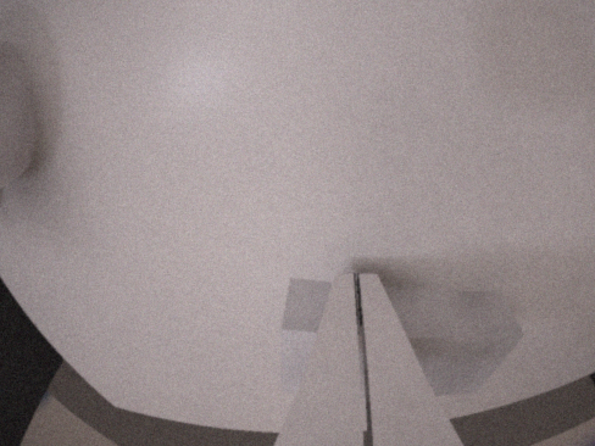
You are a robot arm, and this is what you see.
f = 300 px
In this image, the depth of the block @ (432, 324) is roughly 11.1 centimeters.
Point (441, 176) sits 10.2 centimeters from the camera.
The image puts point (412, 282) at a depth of 12.9 centimeters.
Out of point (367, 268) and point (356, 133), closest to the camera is point (356, 133).
